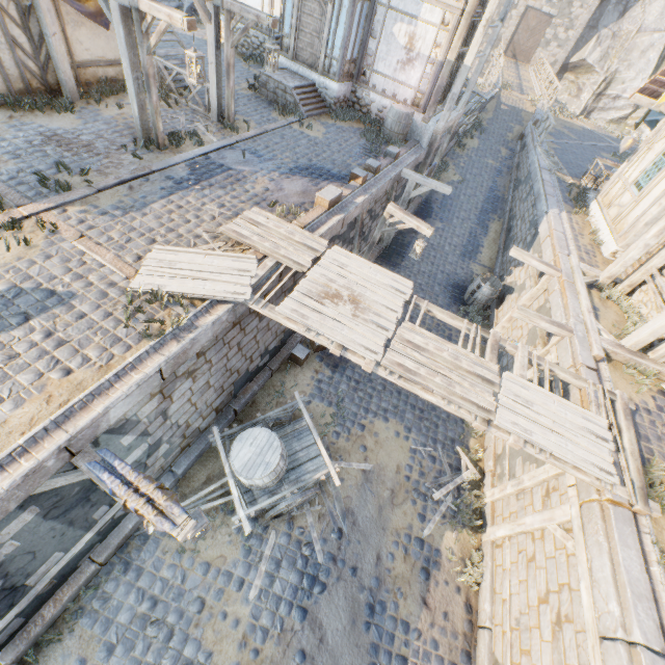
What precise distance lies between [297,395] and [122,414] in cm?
306

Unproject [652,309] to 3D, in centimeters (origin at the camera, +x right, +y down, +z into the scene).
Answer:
(825, -60, 859)

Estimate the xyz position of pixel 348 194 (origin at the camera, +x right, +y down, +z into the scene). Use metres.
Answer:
(0.46, -3.89, 9.41)

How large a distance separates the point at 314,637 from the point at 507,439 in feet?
16.3

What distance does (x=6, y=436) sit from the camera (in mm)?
4047

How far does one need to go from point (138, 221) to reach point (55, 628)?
728cm

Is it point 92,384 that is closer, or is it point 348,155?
point 92,384

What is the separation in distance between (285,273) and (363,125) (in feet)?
31.7

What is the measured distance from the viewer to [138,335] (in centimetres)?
530

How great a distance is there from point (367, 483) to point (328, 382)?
2796 mm

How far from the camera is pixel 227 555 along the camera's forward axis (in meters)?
6.46

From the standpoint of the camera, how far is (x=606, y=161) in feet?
47.0

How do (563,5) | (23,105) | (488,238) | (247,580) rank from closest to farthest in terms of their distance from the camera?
(247,580) < (23,105) < (488,238) < (563,5)

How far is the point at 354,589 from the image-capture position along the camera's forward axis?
6578 mm

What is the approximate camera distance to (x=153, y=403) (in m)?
5.60

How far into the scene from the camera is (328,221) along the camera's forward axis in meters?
8.51

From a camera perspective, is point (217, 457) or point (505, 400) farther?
point (217, 457)

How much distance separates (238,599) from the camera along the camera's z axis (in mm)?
6102

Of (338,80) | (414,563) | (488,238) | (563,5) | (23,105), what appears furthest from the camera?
(563,5)

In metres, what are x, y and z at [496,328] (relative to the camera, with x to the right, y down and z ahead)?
(5.60, -0.12, 11.38)

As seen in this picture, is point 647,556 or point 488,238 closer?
point 647,556

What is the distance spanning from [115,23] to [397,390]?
10.9 m

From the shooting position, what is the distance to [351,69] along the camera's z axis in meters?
13.0
